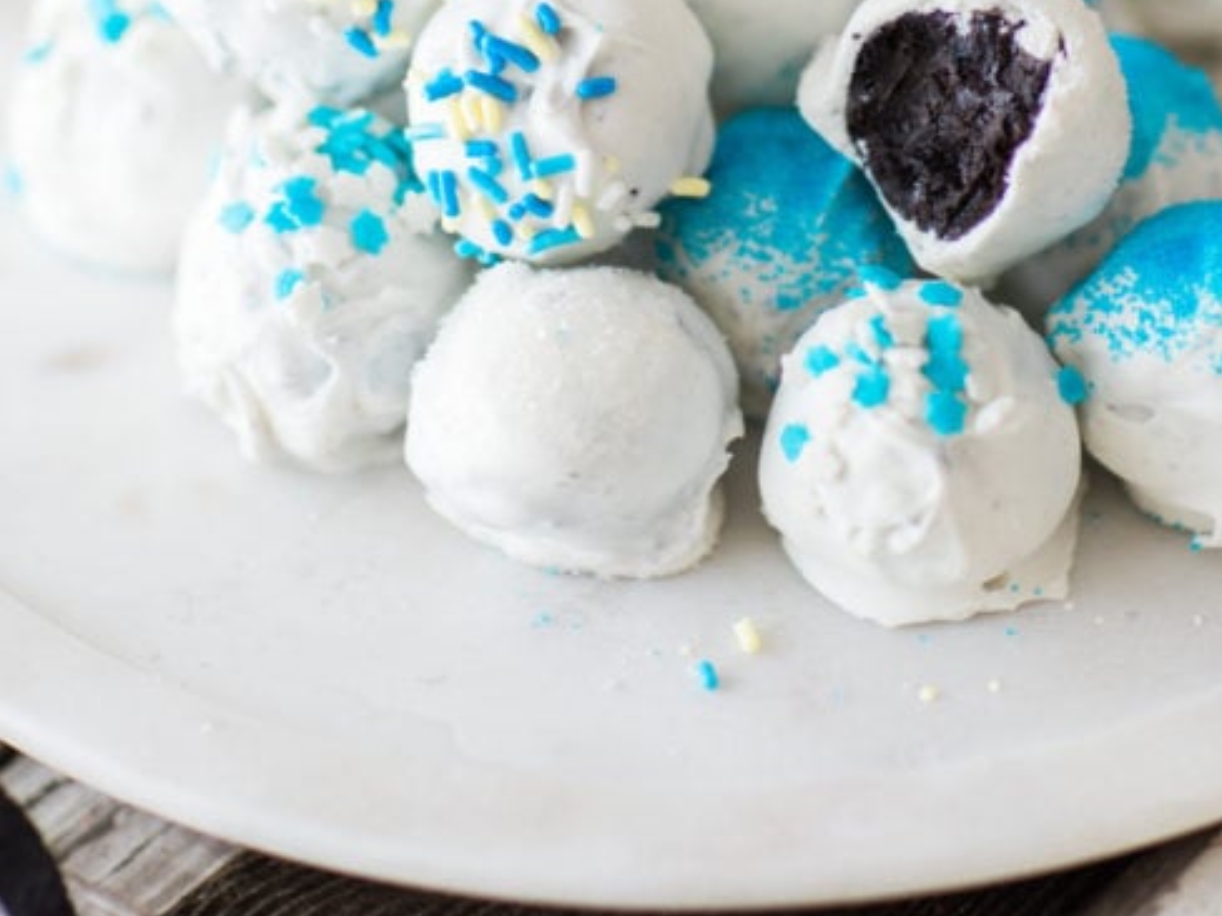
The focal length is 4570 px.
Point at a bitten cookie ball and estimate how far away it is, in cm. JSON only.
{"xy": [974, 111], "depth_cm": 46.3}
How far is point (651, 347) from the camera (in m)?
0.458
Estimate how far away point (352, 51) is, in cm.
47.3
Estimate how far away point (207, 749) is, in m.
0.451
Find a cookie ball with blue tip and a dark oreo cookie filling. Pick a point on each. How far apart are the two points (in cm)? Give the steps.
Cookie ball with blue tip: at (312, 287), depth ≈ 46.7 cm
Dark oreo cookie filling: at (944, 114), depth ≈ 46.4 cm
Difference in the image plane ≈ 6.7 cm
Depth difference = 46.7 − 46.4 = 0.3 cm
Distance = √(difference in the image plane² + depth difference²) = √(6.7² + 0.3²) = 6.7 cm
